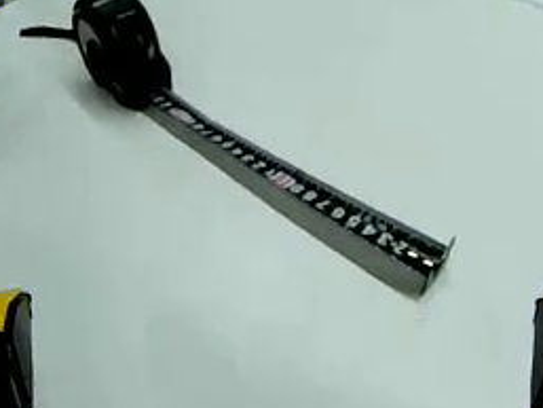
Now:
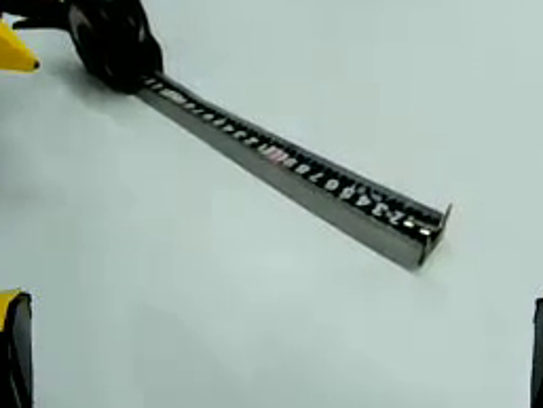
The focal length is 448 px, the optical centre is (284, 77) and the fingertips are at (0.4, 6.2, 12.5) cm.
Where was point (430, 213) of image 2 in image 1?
[434, 245]
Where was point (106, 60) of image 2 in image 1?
[115, 77]
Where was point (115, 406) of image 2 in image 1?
out of view
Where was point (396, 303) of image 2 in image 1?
[397, 329]
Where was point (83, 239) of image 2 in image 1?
[90, 254]
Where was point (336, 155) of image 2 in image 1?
[341, 184]
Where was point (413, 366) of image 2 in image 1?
[411, 390]
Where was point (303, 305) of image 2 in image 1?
[306, 329]
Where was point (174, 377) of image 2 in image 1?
[178, 391]
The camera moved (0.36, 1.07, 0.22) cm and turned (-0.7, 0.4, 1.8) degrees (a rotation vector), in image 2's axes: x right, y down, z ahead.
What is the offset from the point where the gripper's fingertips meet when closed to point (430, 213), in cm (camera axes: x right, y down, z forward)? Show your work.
Match in image 1: (434, 245)
Lens distortion: too large to triangulate
Estimated depth ~ 20.2 cm
Right of the camera ~ 7.1 cm
Down from the camera ~ 6.6 cm
Offset = (right, down, depth) - fingertips = (7.1, 6.6, 20.2) - (0.4, 6.2, 12.5) = (6.7, 0.4, 7.7) cm
If I closed now, would that point be between the fingertips? no
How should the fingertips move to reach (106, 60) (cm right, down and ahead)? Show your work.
Match in image 1: (115, 77)
Lens distortion: too large to triangulate
Estimated depth ~ 33.4 cm
Right of the camera ~ -14.0 cm
Down from the camera ~ -1.4 cm
Offset = (right, down, depth) - fingertips = (-14.0, -1.4, 33.4) - (0.4, 6.2, 12.5) = (-14.4, -7.6, 20.9) cm
If I closed now, would that point be between the fingertips? no
